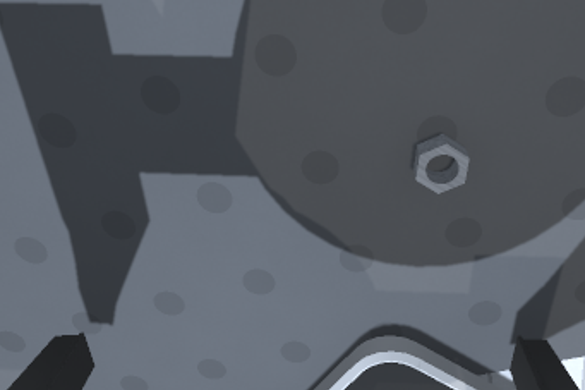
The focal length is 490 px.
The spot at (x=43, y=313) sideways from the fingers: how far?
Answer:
Best guess: 2.7 in to the left.
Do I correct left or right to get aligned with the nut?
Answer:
Easy: right.
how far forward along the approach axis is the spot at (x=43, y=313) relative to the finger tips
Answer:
0.4 in.
